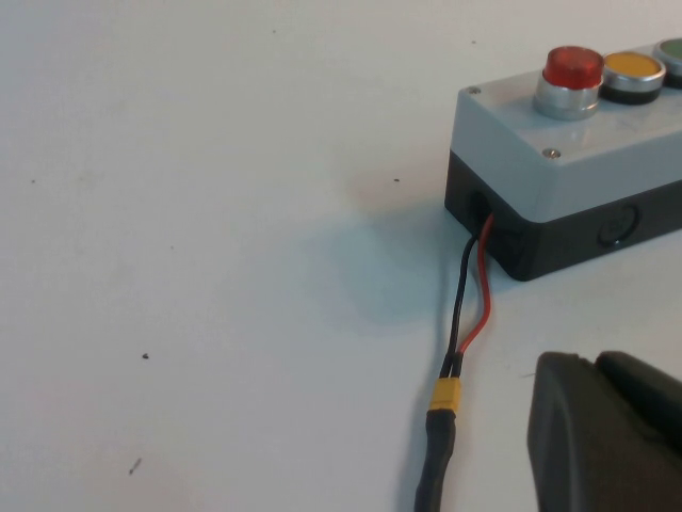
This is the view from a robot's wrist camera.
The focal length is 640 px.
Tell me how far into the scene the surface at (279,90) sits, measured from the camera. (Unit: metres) 0.453 meters.
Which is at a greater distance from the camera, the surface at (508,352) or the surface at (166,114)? the surface at (166,114)
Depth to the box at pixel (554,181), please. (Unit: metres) The camera is 0.268 meters from the box at pixel (554,181).
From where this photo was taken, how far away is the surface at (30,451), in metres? Roughly 0.247 meters.
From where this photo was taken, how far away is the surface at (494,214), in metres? 0.306 meters from the camera.
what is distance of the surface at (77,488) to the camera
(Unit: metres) 0.235 meters.
